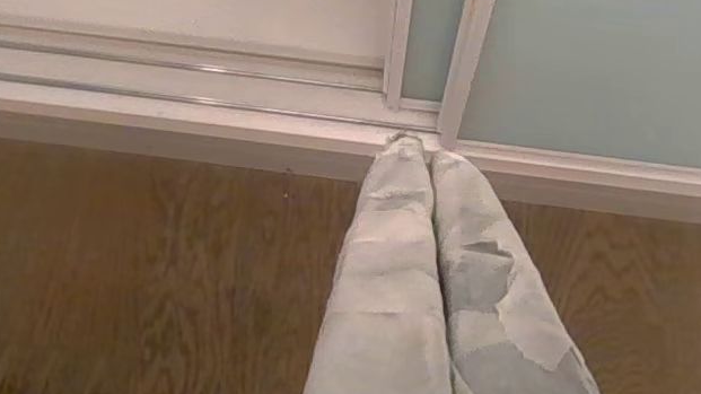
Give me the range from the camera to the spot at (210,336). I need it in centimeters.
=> approx. 70.2cm
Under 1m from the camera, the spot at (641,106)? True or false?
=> true
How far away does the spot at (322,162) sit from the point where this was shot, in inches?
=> approx. 29.9in
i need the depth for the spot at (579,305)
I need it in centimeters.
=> approx. 72.7cm
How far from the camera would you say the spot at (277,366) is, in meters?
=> approx. 0.692m
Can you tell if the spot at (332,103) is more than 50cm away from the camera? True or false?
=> true
